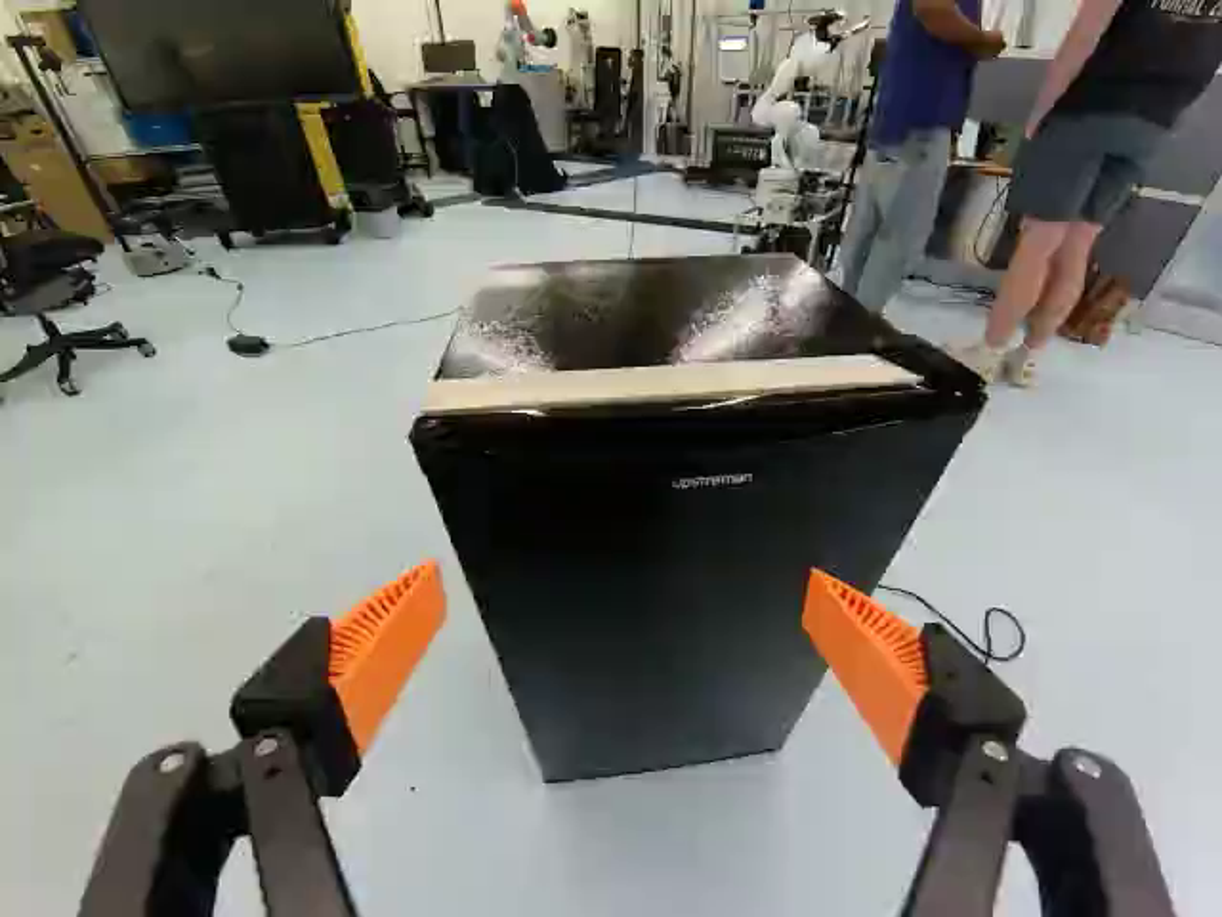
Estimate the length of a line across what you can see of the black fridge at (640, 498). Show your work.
Physical size ≈ 73.9 cm
Opposite edges: (516, 709), (786, 254)
Apparent size = sqrt((786 - 516)^2 + (709 - 254)^2) = 529 px
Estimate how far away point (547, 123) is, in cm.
630.6
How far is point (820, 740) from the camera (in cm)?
91.8
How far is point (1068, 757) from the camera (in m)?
0.101
